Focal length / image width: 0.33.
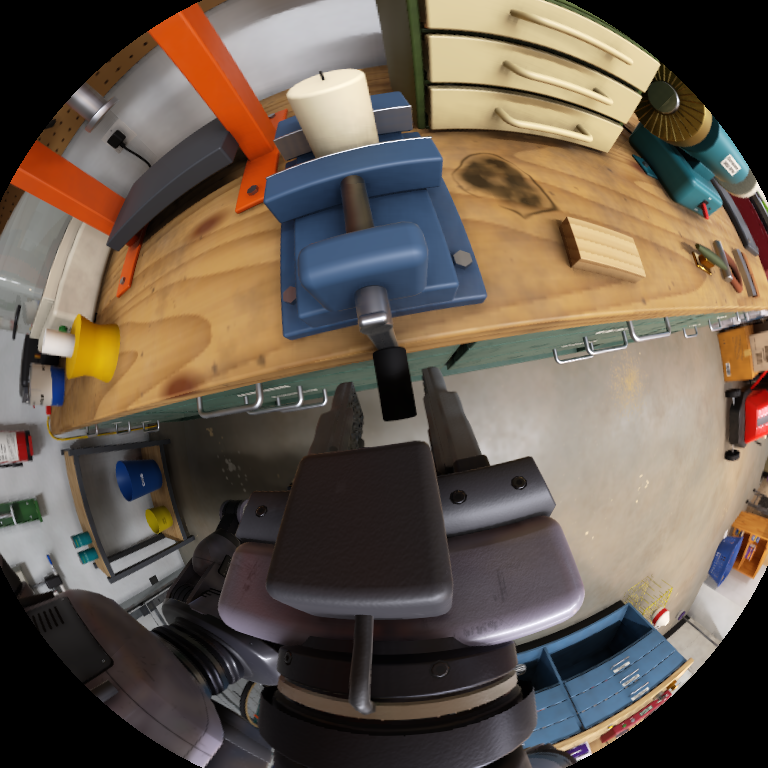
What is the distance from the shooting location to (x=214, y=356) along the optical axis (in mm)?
199

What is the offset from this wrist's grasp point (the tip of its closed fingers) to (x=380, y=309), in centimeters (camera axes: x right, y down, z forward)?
(-0.6, -3.9, -4.8)

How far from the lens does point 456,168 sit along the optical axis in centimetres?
18.2

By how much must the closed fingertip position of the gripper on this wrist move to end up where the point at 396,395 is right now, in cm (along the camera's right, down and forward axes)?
(0.3, 0.1, -0.5)

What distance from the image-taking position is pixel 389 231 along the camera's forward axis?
9.6 cm

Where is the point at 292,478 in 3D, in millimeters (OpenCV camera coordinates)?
(-429, 443, 1092)

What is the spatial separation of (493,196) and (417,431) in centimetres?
93.6

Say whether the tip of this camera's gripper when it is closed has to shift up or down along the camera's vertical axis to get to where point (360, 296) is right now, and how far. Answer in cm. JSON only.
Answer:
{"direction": "up", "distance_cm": 4.6}

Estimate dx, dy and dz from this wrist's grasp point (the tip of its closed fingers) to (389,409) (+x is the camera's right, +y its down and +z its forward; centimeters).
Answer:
(-0.1, 0.9, -0.4)

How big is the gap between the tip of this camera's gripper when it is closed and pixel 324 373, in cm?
20.4

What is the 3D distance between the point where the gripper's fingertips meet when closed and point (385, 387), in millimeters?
6

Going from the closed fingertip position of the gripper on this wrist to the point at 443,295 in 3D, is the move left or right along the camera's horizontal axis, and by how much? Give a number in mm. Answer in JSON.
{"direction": "right", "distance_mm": 32}

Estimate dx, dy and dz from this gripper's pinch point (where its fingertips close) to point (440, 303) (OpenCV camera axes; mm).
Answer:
(34, -60, 5)

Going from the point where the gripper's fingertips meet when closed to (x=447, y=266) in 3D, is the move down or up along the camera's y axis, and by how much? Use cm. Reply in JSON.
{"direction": "up", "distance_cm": 7.5}

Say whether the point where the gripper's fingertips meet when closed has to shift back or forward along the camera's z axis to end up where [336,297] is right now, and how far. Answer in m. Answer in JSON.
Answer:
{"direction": "back", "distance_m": 0.040}

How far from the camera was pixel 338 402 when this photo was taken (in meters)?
0.135

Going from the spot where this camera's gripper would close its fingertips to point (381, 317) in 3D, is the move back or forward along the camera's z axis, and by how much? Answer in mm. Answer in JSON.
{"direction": "back", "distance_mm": 51}

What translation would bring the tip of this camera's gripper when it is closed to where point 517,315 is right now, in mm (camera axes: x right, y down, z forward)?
(95, -57, 10)

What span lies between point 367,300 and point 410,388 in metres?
0.067
